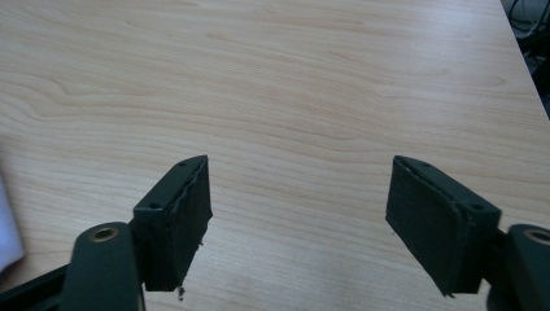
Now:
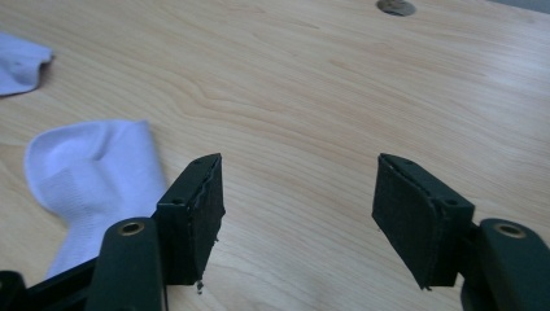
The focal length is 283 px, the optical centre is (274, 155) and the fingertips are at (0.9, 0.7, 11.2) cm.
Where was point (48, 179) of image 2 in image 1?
out of view
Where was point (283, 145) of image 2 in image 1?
[151, 127]
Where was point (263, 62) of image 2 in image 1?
[135, 48]
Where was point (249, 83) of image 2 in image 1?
[118, 72]
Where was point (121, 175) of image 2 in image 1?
out of view
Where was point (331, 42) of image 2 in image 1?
[210, 16]
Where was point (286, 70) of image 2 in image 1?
[159, 52]
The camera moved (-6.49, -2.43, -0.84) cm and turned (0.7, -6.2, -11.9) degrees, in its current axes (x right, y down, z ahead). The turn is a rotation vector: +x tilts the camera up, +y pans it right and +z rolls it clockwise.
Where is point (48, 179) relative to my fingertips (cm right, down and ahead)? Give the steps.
In image 1: out of view, so can't triangulate
Depth ≈ 16.2 cm
Right of the camera ≈ -13.1 cm
Down from the camera ≈ 1.4 cm
From the fingertips = (right, down, depth) - fingertips = (-13.1, 1.4, 16.2) - (0.9, 0.7, 11.2) = (-14.0, 0.7, 5.0) cm
Would the fingertips close on that exact spot? no
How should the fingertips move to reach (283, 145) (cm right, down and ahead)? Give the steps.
In image 1: (151, 127)
Lens distortion: small
With the camera's turn undone = (151, 127) rotated by (-0.7, 6.2, 11.9) degrees = (193, 111)
Shift in x = 193 - 283 = -90 px
Pixels from centre = 193 - 274 = -81 px
Depth = (focal length × move right - pixels from centre × move ahead) / shift = (283 × (-6.49) - (-81) × (-0.84)) / (-90) = (-1836.67 - 68.04) / (-90) = -1904.71 / (-90) = 21.2 cm
Right of the camera = (x - centre x) × depth / focal length = (283 - 274) × 21.2 / 283 = 0.7 cm
Down from the camera = (y - centre y) × depth / focal length = (145 - 155) × 21.2 / 283 = -0.7 cm
From the fingertips = (right, down, depth) - fingertips = (0.7, -0.7, 21.2) - (0.9, 0.7, 11.2) = (-0.2, -1.4, 10.0) cm
Would the fingertips close on that exact spot? no
